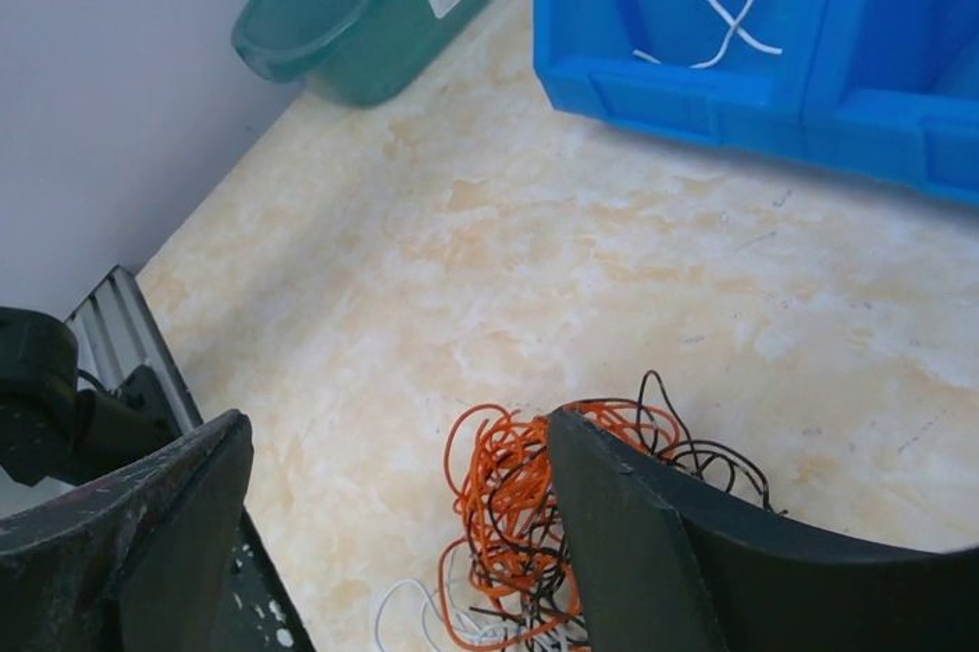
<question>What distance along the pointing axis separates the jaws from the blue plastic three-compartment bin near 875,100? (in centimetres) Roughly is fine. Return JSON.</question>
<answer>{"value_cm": 13}</answer>
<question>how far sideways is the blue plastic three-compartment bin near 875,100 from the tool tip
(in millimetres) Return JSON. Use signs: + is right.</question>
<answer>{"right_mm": 172}</answer>
